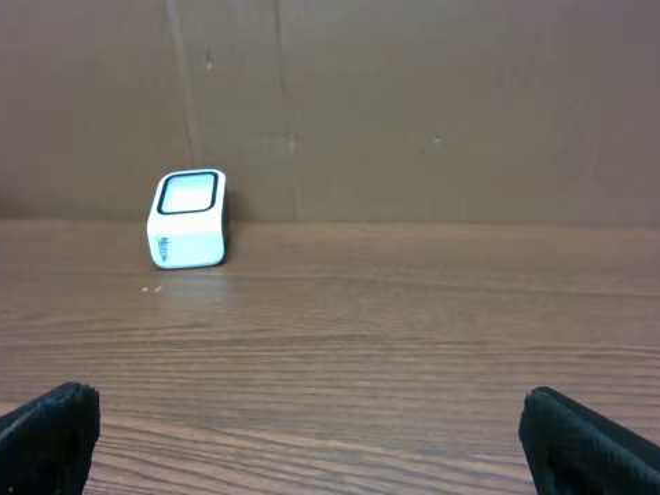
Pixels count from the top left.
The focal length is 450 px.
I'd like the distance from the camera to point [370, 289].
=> It's 18.9 in away.
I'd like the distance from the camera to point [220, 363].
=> It's 15.0 in away.
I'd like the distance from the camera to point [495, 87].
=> It's 21.2 in away.
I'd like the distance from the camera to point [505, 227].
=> It's 23.7 in away.
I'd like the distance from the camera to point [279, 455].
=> It's 11.7 in away.
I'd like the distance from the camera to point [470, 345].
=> It's 15.4 in away.
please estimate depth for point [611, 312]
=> About 16.7 in from the camera.
